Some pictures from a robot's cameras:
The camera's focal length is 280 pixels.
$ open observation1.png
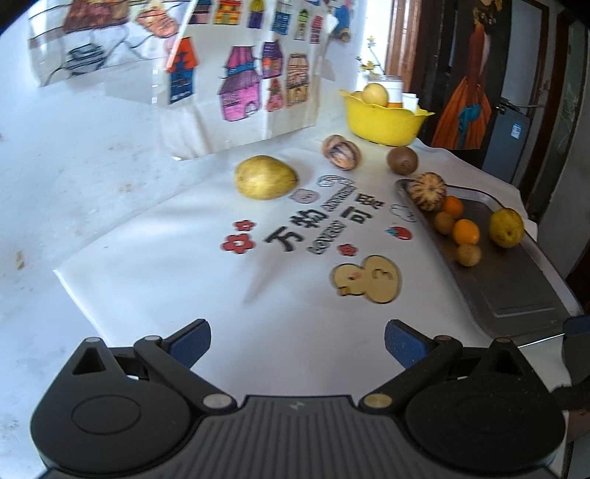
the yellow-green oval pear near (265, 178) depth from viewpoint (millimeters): 286
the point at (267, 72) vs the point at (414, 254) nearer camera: point at (414, 254)
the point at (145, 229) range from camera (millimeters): 255
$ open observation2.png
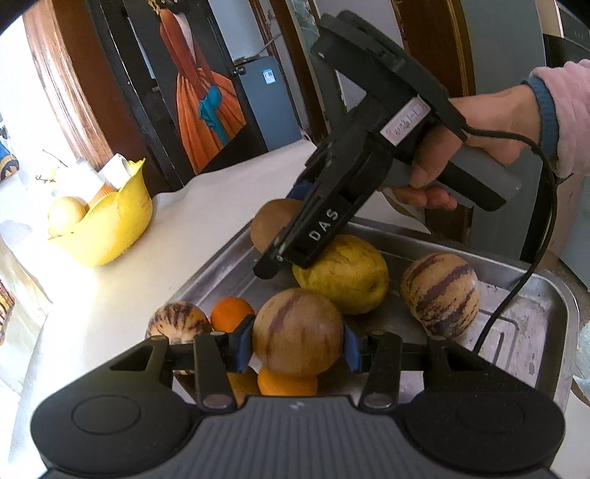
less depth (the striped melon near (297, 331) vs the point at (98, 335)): striped melon near (297, 331)
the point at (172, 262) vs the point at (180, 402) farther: point at (172, 262)
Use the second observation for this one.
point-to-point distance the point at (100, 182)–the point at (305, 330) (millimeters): 387
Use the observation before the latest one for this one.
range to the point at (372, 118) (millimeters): 493
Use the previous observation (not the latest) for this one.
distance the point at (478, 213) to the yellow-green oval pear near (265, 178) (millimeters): 324
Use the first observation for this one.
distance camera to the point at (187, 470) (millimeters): 36
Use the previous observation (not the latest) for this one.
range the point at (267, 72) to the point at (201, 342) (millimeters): 377
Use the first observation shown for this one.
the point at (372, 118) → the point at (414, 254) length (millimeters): 361
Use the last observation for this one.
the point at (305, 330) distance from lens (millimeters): 117
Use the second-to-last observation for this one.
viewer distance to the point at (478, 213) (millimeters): 355
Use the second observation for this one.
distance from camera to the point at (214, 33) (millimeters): 905
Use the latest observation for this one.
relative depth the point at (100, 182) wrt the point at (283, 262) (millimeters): 137
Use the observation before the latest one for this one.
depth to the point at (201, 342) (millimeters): 118
